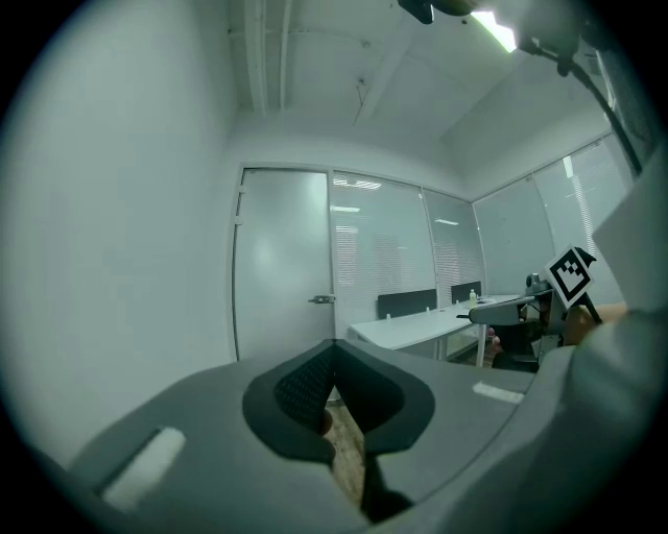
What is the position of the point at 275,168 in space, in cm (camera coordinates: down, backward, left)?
(-94.0, -137.9, 59.7)

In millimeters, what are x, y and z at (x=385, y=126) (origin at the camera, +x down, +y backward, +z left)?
(-2013, -1836, -757)

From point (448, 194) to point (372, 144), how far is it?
1.321m

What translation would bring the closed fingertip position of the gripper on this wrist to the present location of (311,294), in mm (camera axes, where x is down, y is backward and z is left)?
(230, -1214, 207)

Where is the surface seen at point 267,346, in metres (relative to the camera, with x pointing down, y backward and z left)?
(0.724, -1.178, 0.569)

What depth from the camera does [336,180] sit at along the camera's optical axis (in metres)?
1.529

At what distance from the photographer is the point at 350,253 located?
1458mm

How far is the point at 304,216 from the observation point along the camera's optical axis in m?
1.396

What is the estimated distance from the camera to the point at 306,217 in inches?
55.17

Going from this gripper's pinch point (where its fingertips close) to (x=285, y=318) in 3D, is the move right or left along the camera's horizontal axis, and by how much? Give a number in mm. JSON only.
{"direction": "left", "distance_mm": 423}

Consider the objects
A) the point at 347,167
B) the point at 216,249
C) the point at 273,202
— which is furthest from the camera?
the point at 347,167

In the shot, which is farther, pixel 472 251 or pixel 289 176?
pixel 472 251

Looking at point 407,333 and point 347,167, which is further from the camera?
point 347,167

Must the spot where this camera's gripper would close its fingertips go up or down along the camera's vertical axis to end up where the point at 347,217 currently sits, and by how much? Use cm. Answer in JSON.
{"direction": "up", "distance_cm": 49.2}

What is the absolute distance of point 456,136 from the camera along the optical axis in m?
1.888

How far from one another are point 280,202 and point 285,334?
117.7cm

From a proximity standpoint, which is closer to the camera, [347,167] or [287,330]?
[287,330]

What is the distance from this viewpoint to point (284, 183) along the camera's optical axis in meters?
1.391

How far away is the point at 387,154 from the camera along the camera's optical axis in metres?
1.745

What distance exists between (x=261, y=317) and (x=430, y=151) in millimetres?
3238

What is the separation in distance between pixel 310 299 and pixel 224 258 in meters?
0.817

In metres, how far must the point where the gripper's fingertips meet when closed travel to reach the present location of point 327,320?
1.304

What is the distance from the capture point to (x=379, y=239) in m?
1.553

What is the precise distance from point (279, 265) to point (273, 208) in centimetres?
53.3

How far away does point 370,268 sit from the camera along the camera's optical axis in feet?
4.873

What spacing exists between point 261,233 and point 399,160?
1.927 meters

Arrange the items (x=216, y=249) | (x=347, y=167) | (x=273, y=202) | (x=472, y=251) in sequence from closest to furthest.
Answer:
(x=216, y=249), (x=273, y=202), (x=347, y=167), (x=472, y=251)
